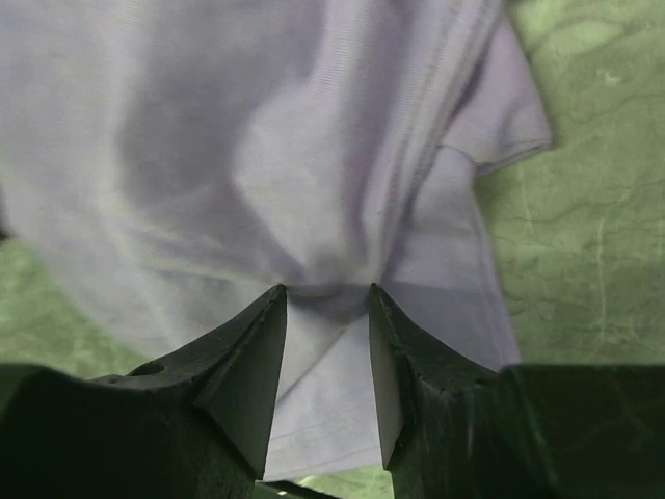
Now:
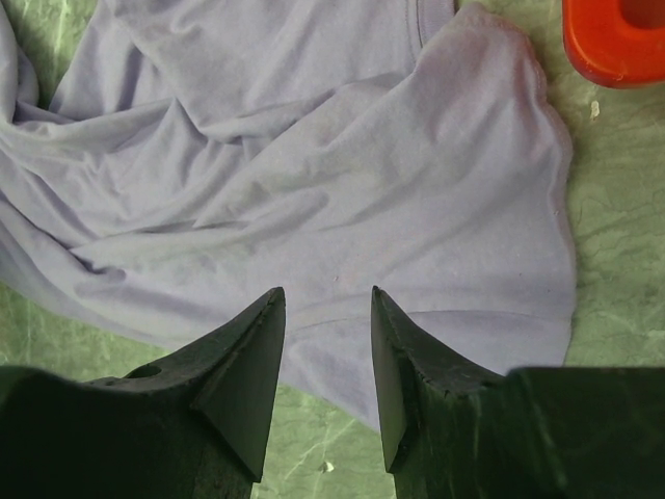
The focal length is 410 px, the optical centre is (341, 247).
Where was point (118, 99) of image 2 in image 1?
out of view
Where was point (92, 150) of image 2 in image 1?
out of view
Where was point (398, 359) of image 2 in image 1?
on the gripper
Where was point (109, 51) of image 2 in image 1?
out of view
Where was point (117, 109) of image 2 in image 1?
out of view
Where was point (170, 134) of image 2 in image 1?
out of view
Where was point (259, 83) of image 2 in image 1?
out of view
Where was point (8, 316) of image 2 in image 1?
out of view
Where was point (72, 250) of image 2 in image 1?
out of view
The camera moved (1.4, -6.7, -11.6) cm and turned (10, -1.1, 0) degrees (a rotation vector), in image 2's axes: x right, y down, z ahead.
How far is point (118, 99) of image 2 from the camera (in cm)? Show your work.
Match in image 1: out of view, so can't triangulate
Estimated depth ≈ 32.0 cm
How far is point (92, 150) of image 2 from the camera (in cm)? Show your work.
Match in image 1: out of view, so can't triangulate
Estimated depth ≈ 34.3 cm
